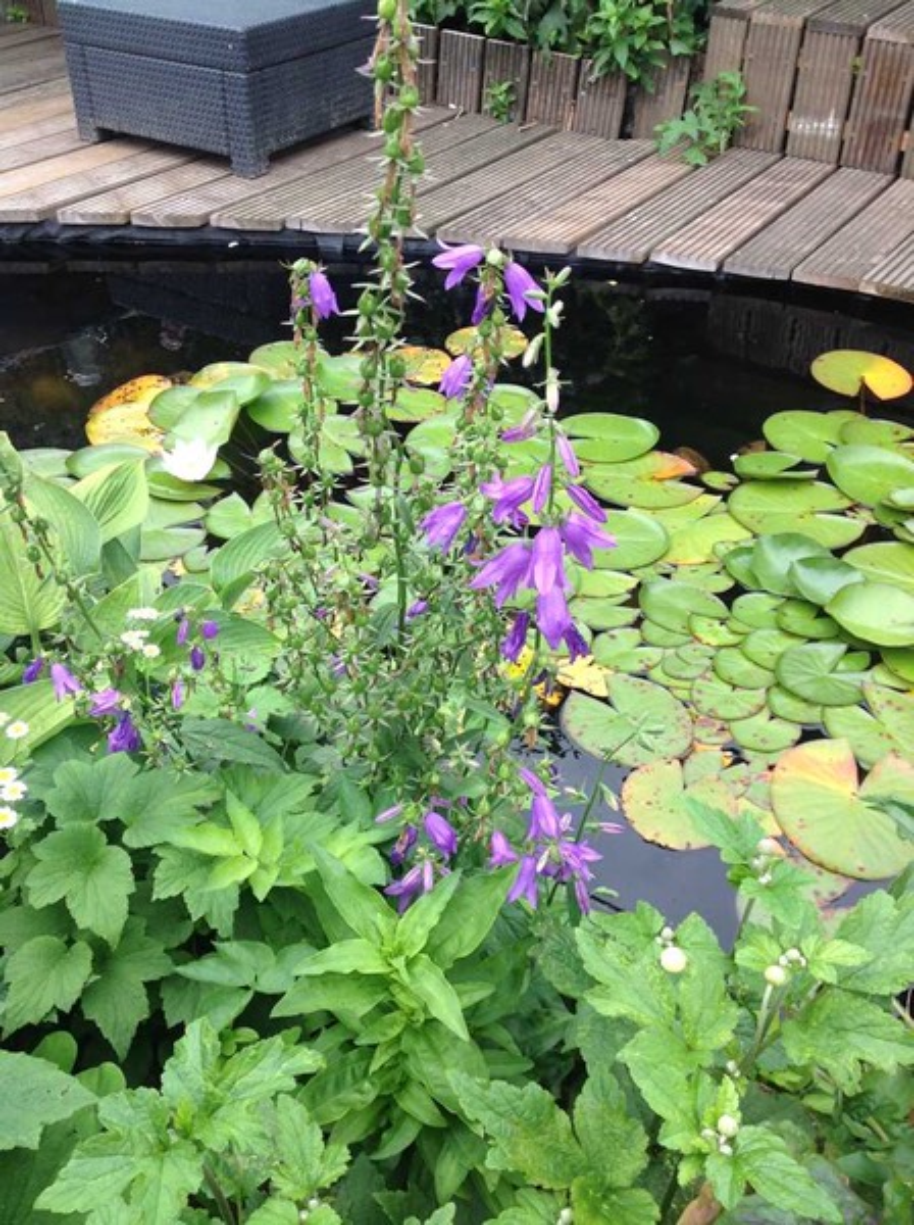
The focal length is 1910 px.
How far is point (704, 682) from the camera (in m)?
2.423
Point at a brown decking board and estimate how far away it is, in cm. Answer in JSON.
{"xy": [335, 182], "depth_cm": 346.6}
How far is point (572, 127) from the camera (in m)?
3.750
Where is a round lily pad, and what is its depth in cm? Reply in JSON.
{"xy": [629, 723], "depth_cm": 236.9}
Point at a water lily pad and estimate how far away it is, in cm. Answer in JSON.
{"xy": [643, 480], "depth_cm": 277.8}
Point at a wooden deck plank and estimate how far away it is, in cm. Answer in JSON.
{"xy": [278, 176], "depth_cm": 351.0}
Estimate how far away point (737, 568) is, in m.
2.590
